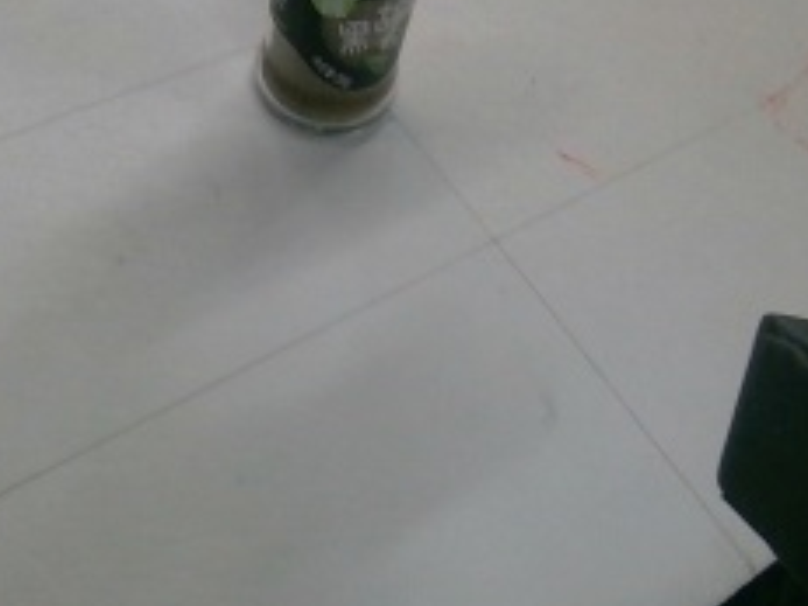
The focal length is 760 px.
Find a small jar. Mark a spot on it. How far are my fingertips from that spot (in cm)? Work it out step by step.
Where the fingertips would meet: at (334, 373), depth ≈ 10.8 cm
Small jar: at (334, 43), depth ≈ 19.0 cm
Forward = object depth − fingertip depth = 19.0 − 10.8 = 8.2 cm
Right of the fingertips ≈ 0.4 cm
Down from the fingertips ≈ -8.6 cm
Total distance = √(forward² + right² + down²) = √(8.2² + 0.4² + (-8.6)²) = 11.9 cm
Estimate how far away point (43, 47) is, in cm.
22.0
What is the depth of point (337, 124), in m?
0.215
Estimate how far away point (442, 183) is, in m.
0.216
